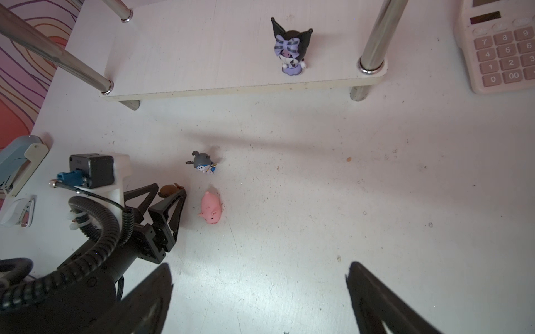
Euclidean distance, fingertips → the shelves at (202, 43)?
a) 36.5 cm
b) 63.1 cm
a
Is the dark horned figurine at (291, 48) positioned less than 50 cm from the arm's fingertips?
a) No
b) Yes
b
